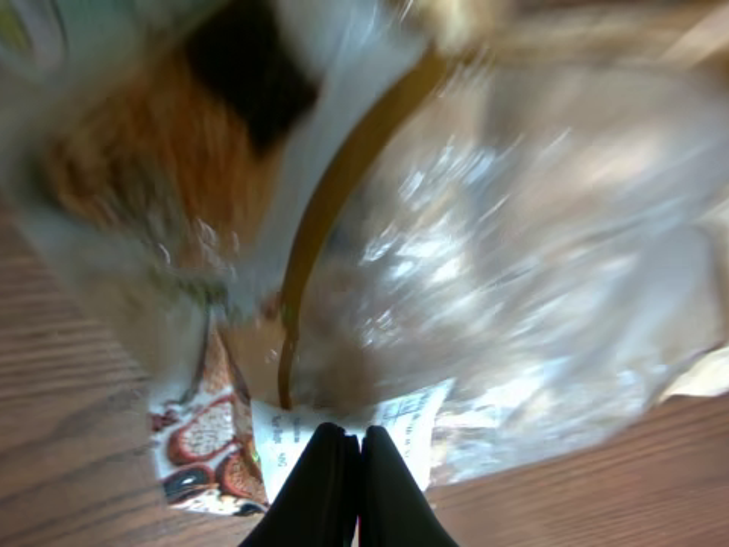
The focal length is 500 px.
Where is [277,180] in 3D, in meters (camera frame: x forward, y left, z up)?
(0.098, 0.018, 0.019)

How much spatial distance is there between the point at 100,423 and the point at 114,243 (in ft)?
0.177

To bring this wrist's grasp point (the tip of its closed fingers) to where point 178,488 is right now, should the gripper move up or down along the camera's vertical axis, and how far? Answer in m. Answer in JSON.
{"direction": "down", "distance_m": 0.027}

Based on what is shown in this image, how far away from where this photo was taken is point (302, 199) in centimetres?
10.2

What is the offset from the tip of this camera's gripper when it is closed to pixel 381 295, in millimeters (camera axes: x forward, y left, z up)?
(22, -8, 29)

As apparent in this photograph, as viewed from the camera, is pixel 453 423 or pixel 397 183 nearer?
pixel 397 183

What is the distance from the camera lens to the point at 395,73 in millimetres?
94

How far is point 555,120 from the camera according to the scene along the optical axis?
0.110 metres

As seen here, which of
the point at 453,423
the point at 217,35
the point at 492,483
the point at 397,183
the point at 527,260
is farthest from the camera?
the point at 492,483

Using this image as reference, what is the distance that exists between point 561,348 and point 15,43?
0.144 metres

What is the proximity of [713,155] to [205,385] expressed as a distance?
13.8 cm

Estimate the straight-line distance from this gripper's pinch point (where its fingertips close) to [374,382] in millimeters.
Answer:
32

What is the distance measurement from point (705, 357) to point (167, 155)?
176 millimetres

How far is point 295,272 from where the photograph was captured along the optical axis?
0.109 metres

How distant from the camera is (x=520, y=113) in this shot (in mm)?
107

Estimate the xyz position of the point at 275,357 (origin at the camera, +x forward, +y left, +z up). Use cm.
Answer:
(11.6, 2.1, -2.0)

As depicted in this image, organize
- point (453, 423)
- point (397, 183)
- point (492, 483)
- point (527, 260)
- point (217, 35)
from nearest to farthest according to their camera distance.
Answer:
point (217, 35)
point (397, 183)
point (527, 260)
point (453, 423)
point (492, 483)

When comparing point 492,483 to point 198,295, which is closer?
point 198,295

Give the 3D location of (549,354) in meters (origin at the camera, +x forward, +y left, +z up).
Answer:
(0.144, -0.053, -0.024)

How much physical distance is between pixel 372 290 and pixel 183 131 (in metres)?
0.053

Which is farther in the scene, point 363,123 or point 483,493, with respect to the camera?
point 483,493

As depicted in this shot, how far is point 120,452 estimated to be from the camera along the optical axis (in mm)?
130

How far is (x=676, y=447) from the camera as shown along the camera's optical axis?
0.666 ft

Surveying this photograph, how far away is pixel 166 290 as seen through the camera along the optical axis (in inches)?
4.11

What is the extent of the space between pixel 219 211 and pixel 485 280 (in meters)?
0.066

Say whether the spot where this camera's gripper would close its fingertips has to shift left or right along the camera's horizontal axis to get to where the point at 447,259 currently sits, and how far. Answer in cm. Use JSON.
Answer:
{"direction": "right", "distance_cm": 2.3}

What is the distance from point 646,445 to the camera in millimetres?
196
